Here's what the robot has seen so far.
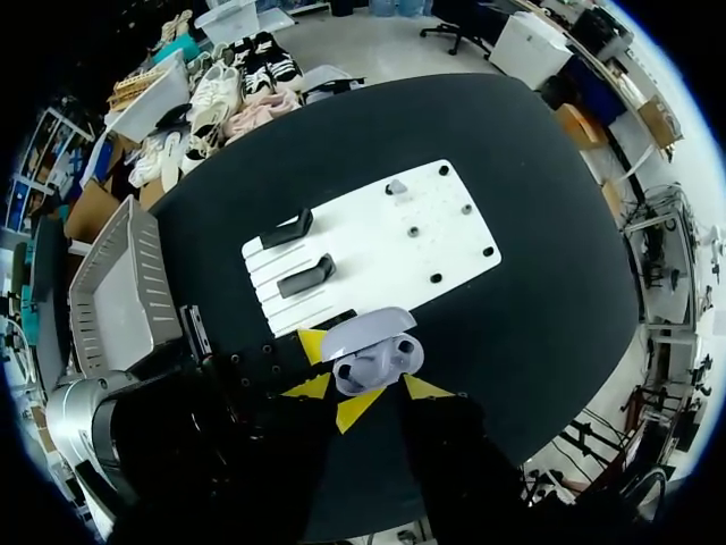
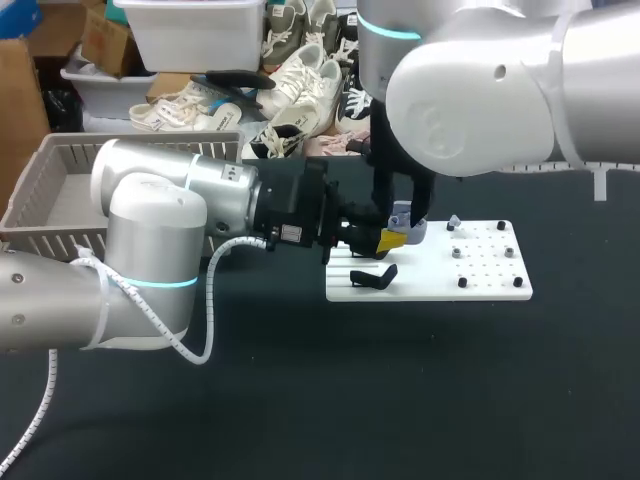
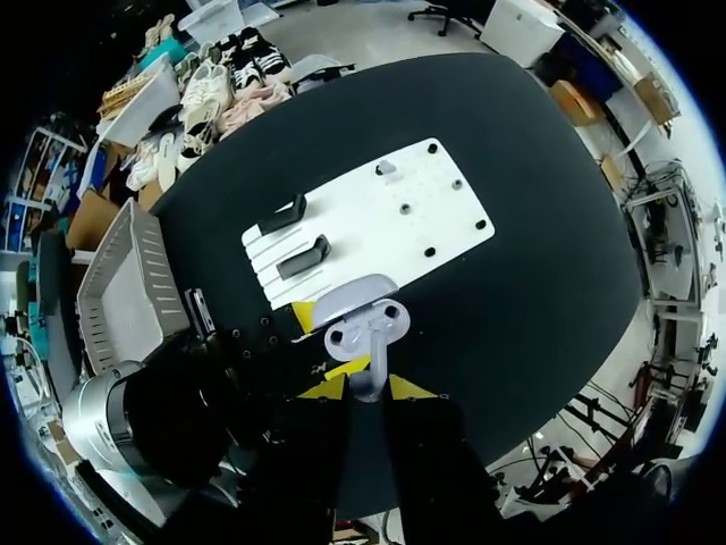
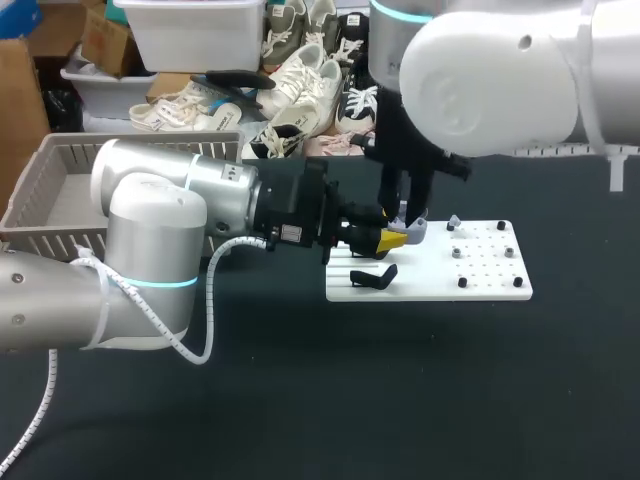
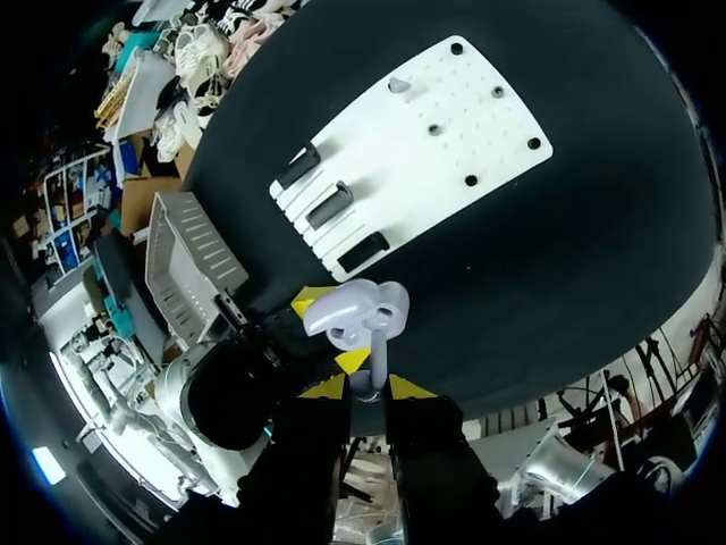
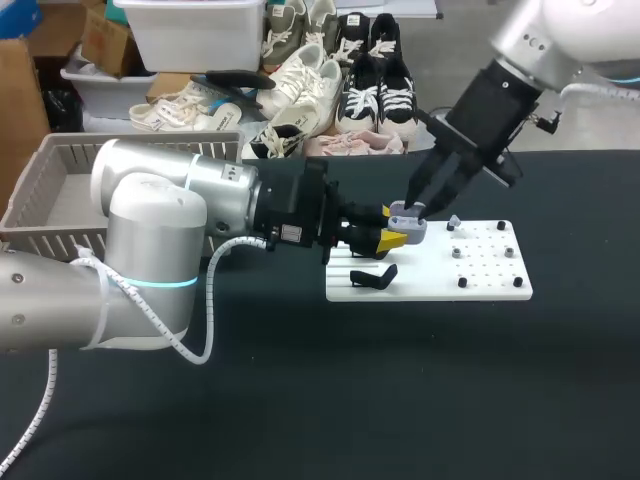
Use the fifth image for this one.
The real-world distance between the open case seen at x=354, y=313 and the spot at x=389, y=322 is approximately 0.024 m.
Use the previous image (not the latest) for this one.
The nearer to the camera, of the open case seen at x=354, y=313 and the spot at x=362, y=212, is the open case seen at x=354, y=313.
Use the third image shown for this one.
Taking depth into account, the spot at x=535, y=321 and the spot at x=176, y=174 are 0.985 m apart.
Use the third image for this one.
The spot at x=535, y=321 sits 0.286 m from the camera.
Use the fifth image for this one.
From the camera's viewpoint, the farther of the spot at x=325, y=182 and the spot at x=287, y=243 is the spot at x=287, y=243.
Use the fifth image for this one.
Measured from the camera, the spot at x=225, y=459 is 0.202 m away.
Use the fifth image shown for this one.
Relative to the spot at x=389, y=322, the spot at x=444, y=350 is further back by 0.194 m.
